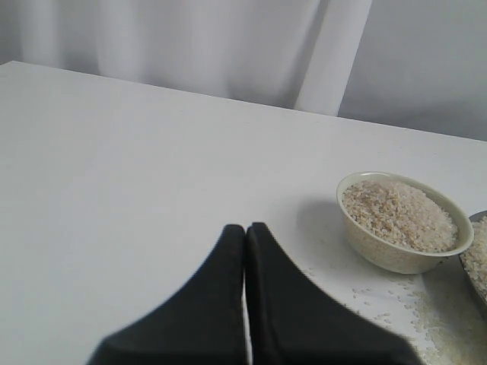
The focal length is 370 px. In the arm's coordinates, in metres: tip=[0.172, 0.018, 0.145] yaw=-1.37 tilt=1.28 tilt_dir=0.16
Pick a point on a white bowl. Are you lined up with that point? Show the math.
White bowl: pixel (380, 255)
Going straight down, the gripper lands: below the image
Gap right in the image ≈ 0.147 m
Gap up in the image ≈ 0.148 m
Image right, in the arm's axes = (cos(yaw), sin(yaw)) = (cos(-1.37), sin(-1.37)) = (0.199, -0.980)
Image up, in the arm's axes = (-sin(yaw), cos(yaw)) = (0.980, 0.199)
Move = gap right × image right + gap up × image up = 0.147 × (0.199, -0.980) + 0.148 × (0.980, 0.199) = (0.174, -0.115) m
New position = tip + move = (0.172, 0.018) + (0.174, -0.115) = (0.346, -0.097) m
Distance to move = √(0.174² + (-0.115)²) = 0.209 m
Lined up (within 0.02 m)? 0.209 ≥ 0.02, so no
